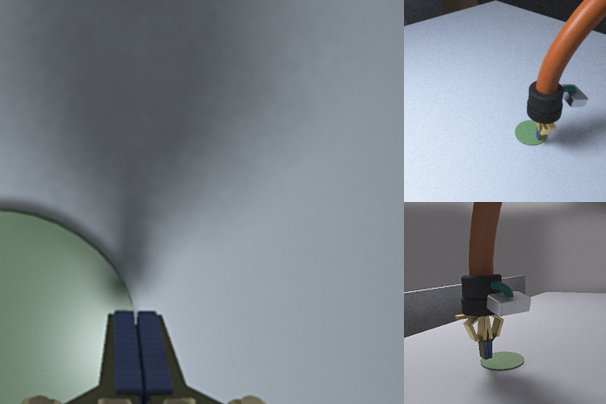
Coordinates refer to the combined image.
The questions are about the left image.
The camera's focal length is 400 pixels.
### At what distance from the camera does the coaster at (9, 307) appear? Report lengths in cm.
12.1 cm

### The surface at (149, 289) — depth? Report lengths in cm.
13.5 cm

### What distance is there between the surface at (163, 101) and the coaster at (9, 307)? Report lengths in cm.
8.6 cm

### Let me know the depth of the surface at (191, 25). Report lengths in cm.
11.5 cm

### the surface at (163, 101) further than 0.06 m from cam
Yes

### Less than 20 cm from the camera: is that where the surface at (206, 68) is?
Yes

